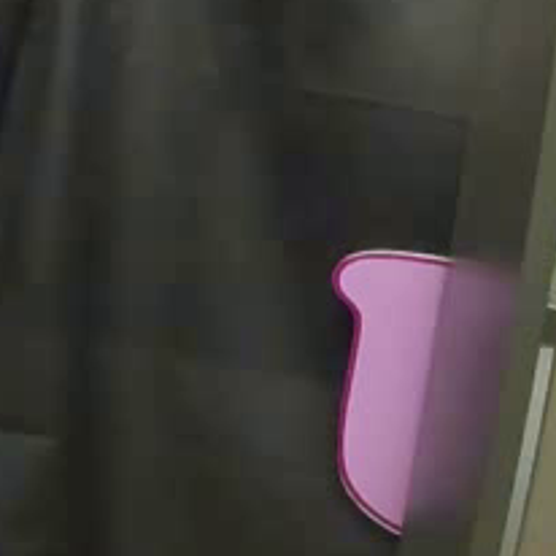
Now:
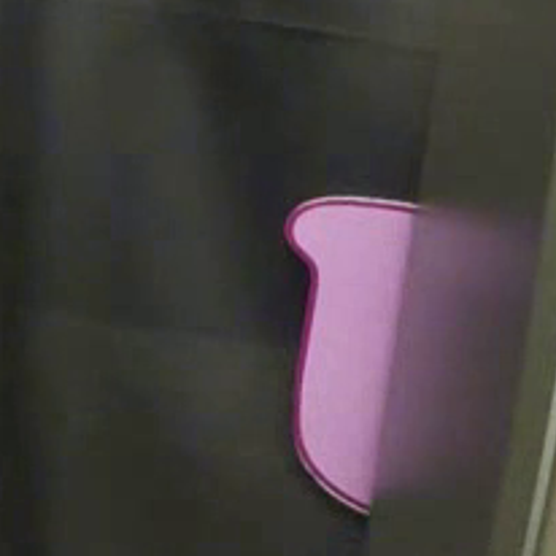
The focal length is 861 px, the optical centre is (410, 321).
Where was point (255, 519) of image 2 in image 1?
[298, 536]
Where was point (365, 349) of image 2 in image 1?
[402, 386]
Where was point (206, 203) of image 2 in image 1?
[262, 253]
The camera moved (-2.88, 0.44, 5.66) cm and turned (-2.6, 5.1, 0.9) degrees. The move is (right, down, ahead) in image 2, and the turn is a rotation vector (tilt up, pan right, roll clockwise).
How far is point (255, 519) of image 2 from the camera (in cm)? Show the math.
In image 1: (298, 536)
Lens distortion: too large to triangulate
Depth by eye ≈ 58.0 cm
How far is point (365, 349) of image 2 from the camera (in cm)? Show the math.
In image 1: (402, 386)
Lens distortion: too large to triangulate
Depth by eye ≈ 55.7 cm
